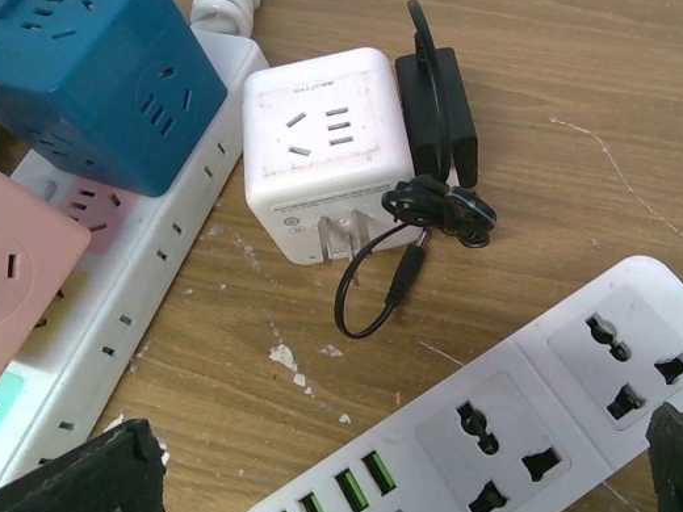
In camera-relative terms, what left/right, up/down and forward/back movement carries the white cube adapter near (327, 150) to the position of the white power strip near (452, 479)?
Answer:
0.039 m right; 0.100 m down; 0.020 m back.
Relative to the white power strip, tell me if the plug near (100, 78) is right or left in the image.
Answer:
Left.
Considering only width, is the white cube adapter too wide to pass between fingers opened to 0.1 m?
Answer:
No.
